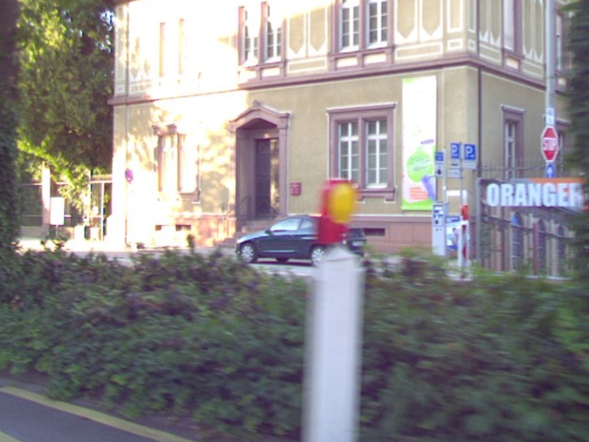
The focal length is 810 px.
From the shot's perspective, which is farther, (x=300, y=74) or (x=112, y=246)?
(x=112, y=246)

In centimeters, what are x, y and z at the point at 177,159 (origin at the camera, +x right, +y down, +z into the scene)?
(-455, -234, 3179)

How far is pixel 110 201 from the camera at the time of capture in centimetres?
3696

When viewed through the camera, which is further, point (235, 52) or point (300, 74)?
point (235, 52)

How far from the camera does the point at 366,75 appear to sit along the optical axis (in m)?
25.9

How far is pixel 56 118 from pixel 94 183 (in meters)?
3.69

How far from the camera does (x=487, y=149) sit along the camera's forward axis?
2506cm

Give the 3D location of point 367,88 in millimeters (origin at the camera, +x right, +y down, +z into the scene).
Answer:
(2385, -4193, 26104)

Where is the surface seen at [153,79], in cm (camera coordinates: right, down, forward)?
(-567, -557, 3261)

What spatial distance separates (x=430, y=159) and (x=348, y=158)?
3.18 metres

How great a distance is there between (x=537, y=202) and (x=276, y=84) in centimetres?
1506

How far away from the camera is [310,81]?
89.3ft

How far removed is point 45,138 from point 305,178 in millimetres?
12463

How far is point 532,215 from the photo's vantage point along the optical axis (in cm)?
1485

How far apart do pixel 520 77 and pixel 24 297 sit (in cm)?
2177

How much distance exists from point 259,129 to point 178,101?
3.96 meters

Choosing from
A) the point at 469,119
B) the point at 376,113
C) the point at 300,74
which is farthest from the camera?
the point at 300,74

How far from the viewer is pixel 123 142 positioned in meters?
33.7

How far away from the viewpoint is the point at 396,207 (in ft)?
83.5

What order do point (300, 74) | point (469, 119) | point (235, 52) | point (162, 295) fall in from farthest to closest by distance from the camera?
point (235, 52), point (300, 74), point (469, 119), point (162, 295)

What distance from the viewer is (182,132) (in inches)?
1238

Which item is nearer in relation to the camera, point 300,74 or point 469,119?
point 469,119

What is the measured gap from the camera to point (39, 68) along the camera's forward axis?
108ft
